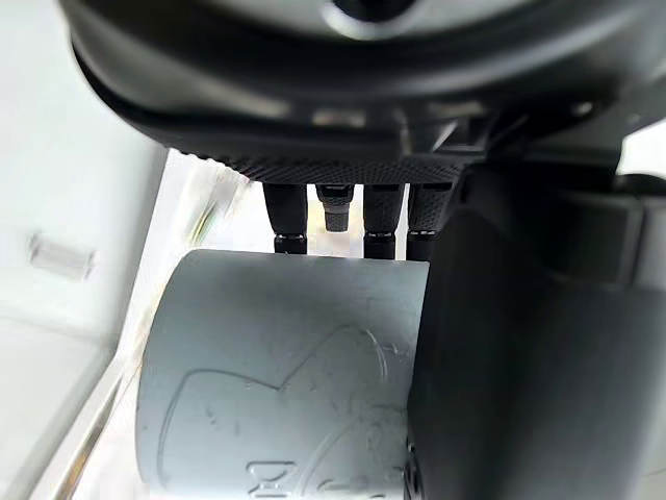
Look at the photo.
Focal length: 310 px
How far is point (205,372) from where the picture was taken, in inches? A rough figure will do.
3 in.

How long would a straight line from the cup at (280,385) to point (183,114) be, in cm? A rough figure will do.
6 cm.

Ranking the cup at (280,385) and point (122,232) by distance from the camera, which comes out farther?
Point (122,232).

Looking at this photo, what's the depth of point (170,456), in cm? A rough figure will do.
7 cm.

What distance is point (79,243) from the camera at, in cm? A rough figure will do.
66 cm.

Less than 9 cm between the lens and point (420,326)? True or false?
True.

